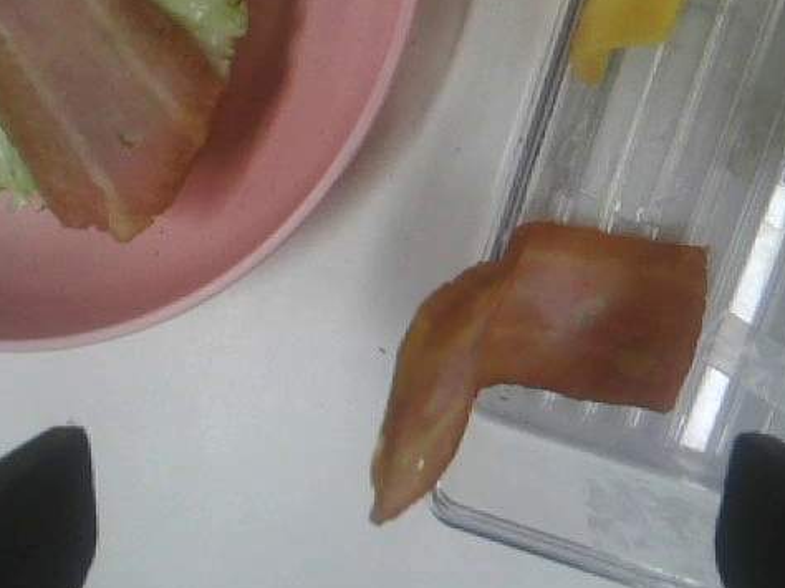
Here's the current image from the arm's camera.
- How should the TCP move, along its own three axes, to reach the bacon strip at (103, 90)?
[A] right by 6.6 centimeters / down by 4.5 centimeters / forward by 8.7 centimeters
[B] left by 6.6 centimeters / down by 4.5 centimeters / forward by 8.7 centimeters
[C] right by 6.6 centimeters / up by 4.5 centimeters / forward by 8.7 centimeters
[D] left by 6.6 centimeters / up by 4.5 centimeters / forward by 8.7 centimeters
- D
